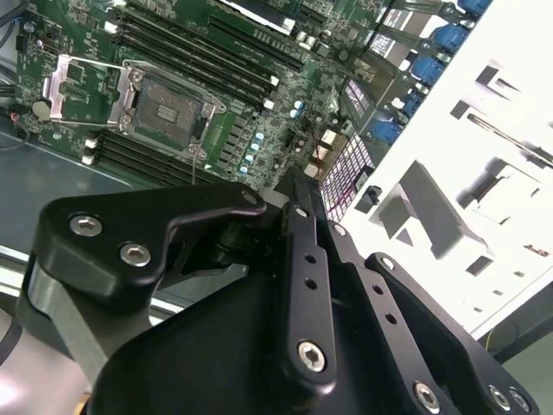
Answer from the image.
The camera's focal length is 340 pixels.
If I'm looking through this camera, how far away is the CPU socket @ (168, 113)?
The range from the camera to the CPU socket @ (168, 113) is 0.338 m.
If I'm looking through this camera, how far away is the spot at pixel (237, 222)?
The range from the camera to the spot at pixel (237, 222) is 0.105 m.
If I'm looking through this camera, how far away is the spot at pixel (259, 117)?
The range from the camera to the spot at pixel (259, 117) is 0.339 m.
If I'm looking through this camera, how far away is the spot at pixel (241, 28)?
The range from the camera to the spot at pixel (241, 28) is 0.296 m.
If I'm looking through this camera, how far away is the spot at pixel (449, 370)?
The range from the camera to the spot at pixel (449, 370) is 0.086 m.
